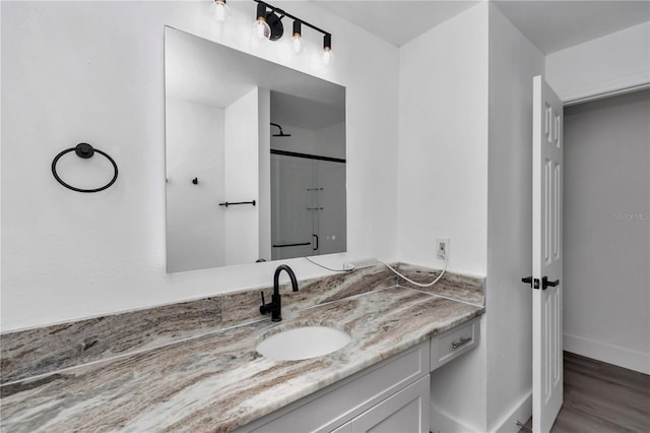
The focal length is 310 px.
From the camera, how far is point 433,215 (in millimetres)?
1864

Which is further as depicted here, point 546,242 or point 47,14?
point 546,242

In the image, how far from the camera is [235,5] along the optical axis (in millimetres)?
1333

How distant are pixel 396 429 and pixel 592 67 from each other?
2426mm

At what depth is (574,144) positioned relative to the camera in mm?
2777

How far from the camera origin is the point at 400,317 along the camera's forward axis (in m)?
1.42

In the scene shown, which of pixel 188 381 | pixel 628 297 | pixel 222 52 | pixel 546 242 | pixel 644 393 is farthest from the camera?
pixel 628 297

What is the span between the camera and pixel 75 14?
1002 millimetres

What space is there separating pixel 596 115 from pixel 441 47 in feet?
6.00

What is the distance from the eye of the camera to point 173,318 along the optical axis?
1165mm

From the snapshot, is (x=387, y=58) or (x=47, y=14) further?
(x=387, y=58)

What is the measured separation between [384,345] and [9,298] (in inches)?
46.2

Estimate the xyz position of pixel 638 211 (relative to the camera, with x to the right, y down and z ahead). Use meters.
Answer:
(2.47, -0.04, 2.47)

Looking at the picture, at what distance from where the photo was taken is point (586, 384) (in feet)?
7.41

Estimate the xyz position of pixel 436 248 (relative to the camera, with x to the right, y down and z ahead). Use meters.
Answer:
(0.66, 0.19, 1.85)

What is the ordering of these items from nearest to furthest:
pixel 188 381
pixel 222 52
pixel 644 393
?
pixel 188 381 → pixel 222 52 → pixel 644 393

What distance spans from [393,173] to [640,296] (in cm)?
228

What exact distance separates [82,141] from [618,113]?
11.7ft

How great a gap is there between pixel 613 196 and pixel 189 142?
126 inches

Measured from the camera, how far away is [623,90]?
193cm

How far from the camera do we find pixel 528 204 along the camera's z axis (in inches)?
77.7

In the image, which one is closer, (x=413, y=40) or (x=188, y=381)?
(x=188, y=381)

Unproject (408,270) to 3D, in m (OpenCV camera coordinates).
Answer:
(0.52, 0.34, 1.95)
